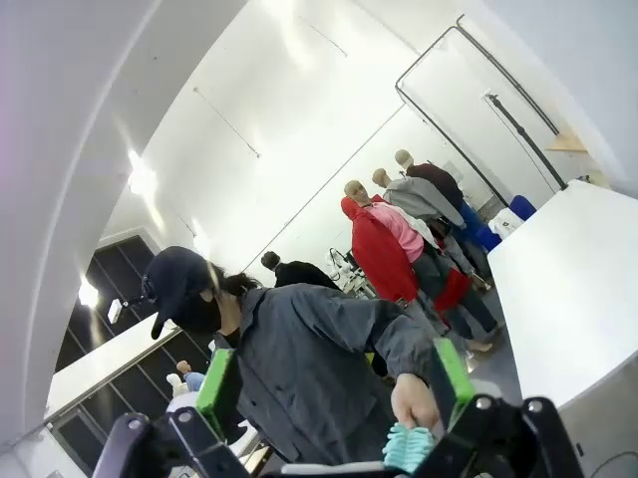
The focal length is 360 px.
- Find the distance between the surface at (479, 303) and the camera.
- 255.5cm
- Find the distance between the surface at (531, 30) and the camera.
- 95.6cm
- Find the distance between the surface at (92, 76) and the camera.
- 132.3cm
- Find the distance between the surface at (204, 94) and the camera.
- 524.3cm
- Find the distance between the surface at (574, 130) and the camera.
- 119.1cm
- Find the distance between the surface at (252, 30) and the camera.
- 456.4cm
